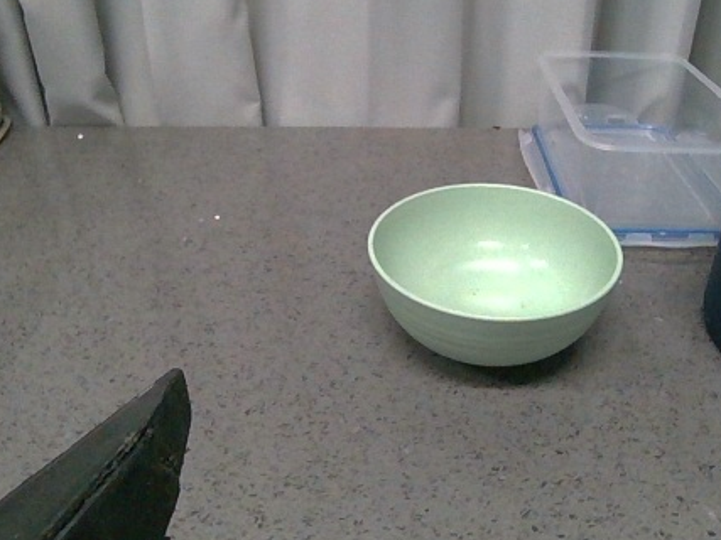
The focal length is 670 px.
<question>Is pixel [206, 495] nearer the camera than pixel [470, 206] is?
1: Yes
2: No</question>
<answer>1: Yes</answer>
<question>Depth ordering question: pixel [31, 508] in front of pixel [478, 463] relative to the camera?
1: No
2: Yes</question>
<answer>2: Yes</answer>
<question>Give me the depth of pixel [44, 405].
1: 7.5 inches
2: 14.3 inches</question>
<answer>2: 14.3 inches</answer>
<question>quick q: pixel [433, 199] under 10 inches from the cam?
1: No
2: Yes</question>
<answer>1: No</answer>
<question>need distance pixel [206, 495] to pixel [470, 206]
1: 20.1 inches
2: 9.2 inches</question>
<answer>2: 9.2 inches</answer>
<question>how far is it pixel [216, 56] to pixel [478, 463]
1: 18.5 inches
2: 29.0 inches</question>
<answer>1: 18.5 inches</answer>
